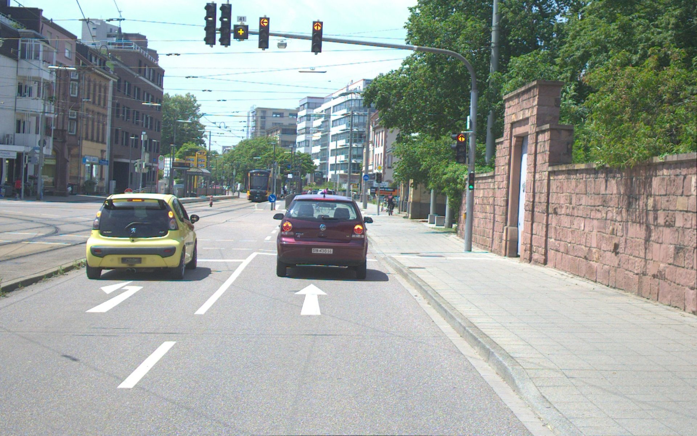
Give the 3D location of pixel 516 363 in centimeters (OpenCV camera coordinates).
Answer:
(144, 125, 1051)

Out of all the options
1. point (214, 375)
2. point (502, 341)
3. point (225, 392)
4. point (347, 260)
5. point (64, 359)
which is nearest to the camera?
point (225, 392)

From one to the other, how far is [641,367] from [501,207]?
23.6m

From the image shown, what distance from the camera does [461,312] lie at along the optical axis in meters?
14.9

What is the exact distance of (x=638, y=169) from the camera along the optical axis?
1852 cm

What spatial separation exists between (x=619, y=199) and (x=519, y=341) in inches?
326

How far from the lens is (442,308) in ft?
54.5

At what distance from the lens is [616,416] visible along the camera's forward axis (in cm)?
850

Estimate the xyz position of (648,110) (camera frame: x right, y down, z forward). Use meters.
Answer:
(4.35, -1.47, 17.86)

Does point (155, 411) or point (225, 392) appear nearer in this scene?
point (155, 411)

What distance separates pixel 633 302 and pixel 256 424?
9453 millimetres

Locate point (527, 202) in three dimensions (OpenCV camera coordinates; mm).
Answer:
(4365, -251, 29931)

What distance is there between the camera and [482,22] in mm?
41683

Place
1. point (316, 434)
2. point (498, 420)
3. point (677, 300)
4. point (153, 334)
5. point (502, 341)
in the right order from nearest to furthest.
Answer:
point (316, 434)
point (498, 420)
point (502, 341)
point (153, 334)
point (677, 300)

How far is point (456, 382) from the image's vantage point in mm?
10132

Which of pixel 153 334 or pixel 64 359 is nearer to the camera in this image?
pixel 64 359

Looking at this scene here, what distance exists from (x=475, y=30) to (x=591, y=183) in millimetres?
20421

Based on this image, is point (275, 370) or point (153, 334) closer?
point (275, 370)

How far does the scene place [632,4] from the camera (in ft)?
107

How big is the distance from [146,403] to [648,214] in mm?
10720

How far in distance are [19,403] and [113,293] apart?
30.4 ft

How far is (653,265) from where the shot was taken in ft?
57.2

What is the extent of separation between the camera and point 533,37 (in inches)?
1661
